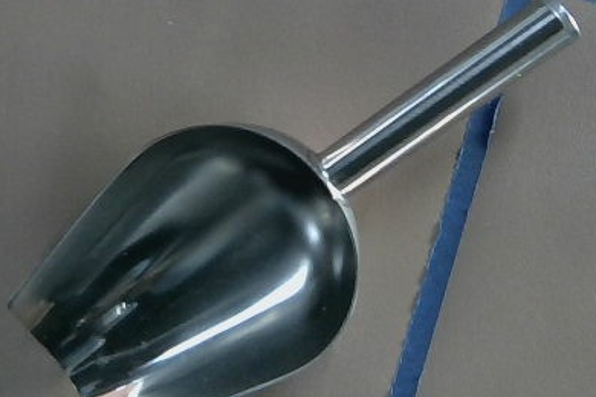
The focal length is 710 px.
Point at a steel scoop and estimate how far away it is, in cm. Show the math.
Position in the image: (202, 281)
Edges: (67, 372), (562, 9)
Span in the image = √((562 - 67)² + (372 - 9)²) = 614 px
Real span ≈ 23.5 cm
Distance from the camera = focal length · real span / span in the image = 710 · 23.5 / 614 = 27.2 cm
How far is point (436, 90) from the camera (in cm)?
23.5
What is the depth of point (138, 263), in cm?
27.3
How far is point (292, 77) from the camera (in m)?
0.29
